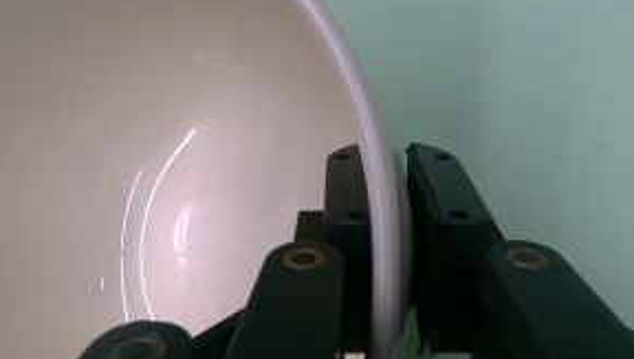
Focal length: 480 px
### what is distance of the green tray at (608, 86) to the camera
~4.5 inches.

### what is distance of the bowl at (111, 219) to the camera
~6.7 inches.

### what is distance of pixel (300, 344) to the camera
~2.3 inches.

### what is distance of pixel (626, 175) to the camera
~4.3 inches.

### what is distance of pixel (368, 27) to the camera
~5.7 inches.

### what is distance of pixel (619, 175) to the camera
~4.4 inches.

